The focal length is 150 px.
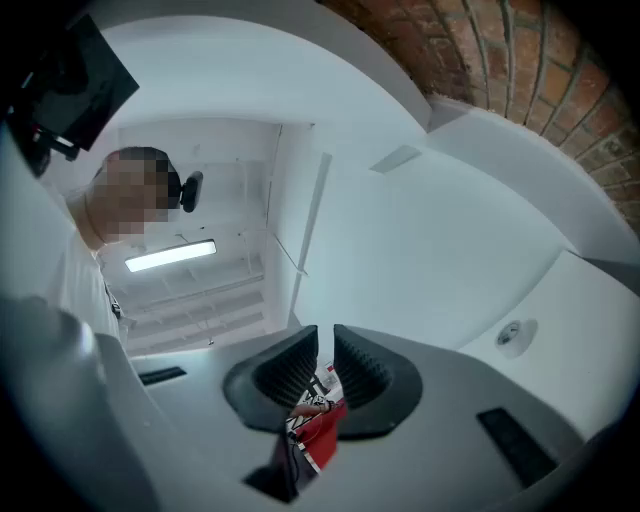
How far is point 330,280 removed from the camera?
1498 millimetres

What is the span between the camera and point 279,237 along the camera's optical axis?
2.210 m

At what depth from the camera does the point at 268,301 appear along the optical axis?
12.622ft

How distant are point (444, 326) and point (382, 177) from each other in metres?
0.928

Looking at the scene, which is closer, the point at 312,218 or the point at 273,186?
the point at 312,218

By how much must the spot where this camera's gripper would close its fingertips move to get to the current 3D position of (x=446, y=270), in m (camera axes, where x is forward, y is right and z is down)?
(0.517, 0.628, 0.037)

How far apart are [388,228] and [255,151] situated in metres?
1.886

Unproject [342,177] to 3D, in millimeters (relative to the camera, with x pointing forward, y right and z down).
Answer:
(1073, 158, -571)

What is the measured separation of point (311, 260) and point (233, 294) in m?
3.012

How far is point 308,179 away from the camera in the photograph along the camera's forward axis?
132.1 centimetres

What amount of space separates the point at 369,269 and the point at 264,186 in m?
2.028

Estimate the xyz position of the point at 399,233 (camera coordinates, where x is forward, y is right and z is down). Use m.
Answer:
(0.809, 0.448, -0.109)

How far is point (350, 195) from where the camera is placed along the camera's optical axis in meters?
1.054

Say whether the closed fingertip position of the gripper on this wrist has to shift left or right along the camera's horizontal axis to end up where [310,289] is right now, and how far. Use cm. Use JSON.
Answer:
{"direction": "left", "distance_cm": 13.8}

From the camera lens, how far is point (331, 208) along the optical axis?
125.8cm

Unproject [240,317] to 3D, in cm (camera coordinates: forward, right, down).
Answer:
(428.2, -261.3, 209.6)

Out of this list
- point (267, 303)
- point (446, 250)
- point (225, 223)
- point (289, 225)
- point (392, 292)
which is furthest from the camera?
point (267, 303)

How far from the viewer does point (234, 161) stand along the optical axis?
1.589 m

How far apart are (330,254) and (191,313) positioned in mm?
4106

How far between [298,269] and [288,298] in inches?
32.41

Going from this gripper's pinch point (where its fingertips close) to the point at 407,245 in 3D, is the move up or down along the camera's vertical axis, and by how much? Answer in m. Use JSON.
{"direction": "up", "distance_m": 0.092}

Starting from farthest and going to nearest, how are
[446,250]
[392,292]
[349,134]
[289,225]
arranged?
[289,225]
[392,292]
[349,134]
[446,250]

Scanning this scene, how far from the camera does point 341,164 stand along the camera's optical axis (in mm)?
1048

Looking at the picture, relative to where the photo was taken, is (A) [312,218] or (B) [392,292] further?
(A) [312,218]

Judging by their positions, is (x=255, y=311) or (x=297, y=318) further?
(x=255, y=311)

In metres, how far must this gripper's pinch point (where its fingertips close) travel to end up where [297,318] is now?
2.801

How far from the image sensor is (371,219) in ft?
3.128
